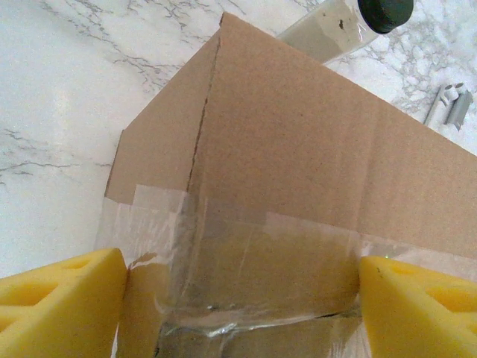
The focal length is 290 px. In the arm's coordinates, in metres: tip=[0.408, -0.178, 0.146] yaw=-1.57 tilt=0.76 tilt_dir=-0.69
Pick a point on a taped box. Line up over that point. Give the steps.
Taped box: at (256, 175)
Going straight down, the gripper lands at: (240, 268)
Error right in the image ≈ -0.010 m, ignoring height (the point only appears right of the landing spot because of the viewpoint)
Error up in the image ≈ 0.030 m
Image right, in the arm's axes = (cos(yaw), sin(yaw)) = (cos(-1.57), sin(-1.57)) = (0.001, -1.000)
Image up, in the arm's axes = (-sin(yaw), cos(yaw)) = (1.000, 0.001)
Move = error right × image right + error up × image up = -0.010 × (0.001, -1.000) + 0.030 × (1.000, 0.001) = (0.030, 0.010) m
Target = tip + move = (0.408, -0.178) + (0.030, 0.010) = (0.438, -0.168) m
Distance to move = √(0.030² + 0.010²) = 0.032 m
Lined up before moving (within 0.02 m)? 0.032 ≥ 0.02, so no
